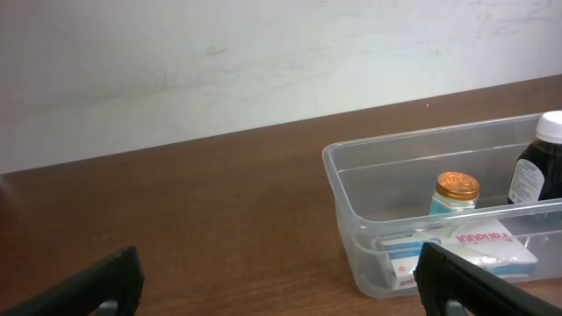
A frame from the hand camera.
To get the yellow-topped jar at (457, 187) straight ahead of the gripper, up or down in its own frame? Down.
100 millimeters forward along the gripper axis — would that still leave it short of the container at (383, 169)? Yes.
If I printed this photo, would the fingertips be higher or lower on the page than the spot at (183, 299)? Higher.
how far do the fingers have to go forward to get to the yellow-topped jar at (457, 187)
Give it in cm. About 18 centimeters.
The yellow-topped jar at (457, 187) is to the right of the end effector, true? Yes.
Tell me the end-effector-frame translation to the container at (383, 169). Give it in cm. Right: 12 centimeters, down: 8 centimeters, forward: 22 centimeters.
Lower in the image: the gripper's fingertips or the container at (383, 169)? The gripper's fingertips.
